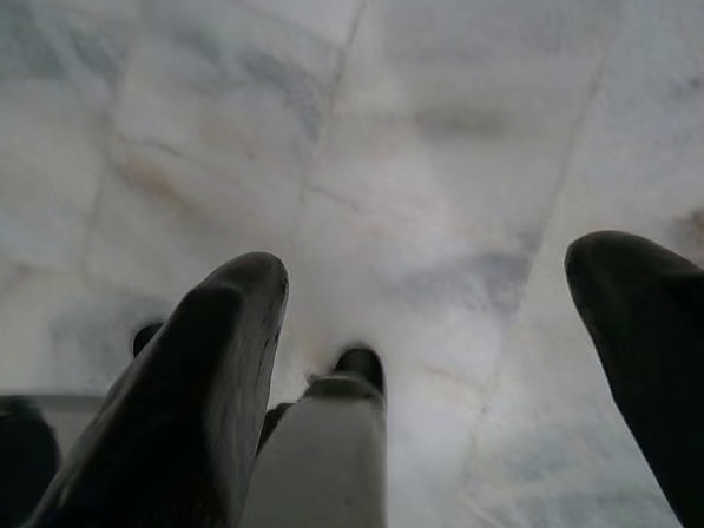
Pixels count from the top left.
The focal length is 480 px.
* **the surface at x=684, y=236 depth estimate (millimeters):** 622
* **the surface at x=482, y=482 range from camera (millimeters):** 634
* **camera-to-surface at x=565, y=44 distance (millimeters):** 623
